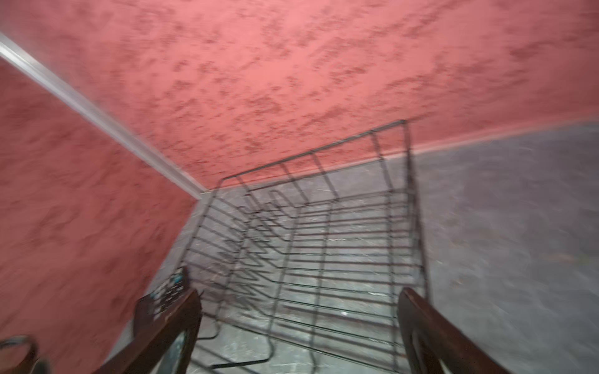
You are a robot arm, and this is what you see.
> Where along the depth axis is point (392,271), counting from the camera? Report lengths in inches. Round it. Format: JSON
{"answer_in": 12}
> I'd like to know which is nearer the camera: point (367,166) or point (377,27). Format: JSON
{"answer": "point (377,27)"}
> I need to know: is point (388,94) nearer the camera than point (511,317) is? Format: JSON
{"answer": false}
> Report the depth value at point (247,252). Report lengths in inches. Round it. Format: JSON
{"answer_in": 20}
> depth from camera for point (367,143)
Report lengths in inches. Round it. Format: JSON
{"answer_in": 18}
